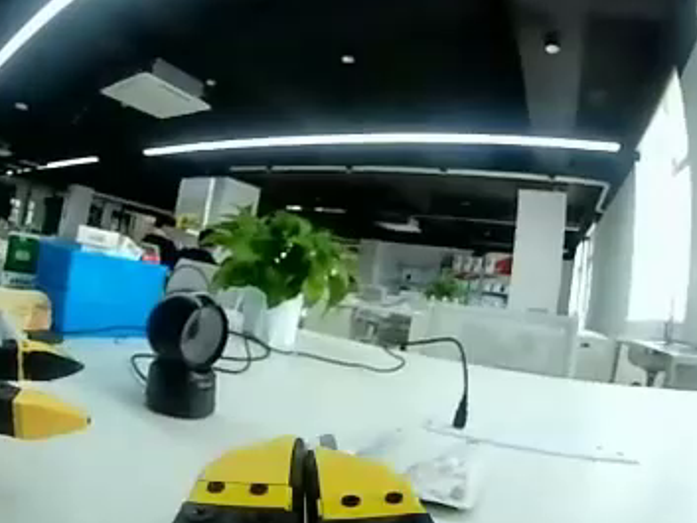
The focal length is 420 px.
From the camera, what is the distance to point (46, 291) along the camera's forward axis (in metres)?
0.606

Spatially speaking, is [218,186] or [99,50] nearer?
[99,50]

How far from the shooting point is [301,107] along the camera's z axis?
406.2 centimetres

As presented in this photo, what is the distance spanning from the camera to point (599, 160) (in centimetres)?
402.2

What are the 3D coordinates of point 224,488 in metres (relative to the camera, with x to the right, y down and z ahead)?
(-0.027, 0.051, 0.081)

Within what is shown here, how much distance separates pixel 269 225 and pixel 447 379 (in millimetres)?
509

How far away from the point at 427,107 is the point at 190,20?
7.478 ft

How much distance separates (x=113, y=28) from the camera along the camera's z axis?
2806 mm

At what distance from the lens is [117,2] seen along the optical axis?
247.9 cm

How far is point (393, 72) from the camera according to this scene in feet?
10.724

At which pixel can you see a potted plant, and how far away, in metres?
(277,263), 0.905 metres

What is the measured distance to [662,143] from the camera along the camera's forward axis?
8.946 ft

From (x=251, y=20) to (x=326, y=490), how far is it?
11.011 ft

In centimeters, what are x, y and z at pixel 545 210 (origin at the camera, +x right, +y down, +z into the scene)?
(260.2, -64.8, 505.8)

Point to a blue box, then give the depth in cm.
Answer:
[97,291], 62.8 cm

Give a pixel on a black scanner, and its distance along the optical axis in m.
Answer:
(182, 356), 0.411 m

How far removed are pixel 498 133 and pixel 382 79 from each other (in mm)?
1280

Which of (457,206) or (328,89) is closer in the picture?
(328,89)

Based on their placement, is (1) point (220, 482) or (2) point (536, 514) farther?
(2) point (536, 514)

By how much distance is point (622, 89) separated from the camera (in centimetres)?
273.1

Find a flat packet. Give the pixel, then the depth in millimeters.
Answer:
(441, 470), 353 millimeters
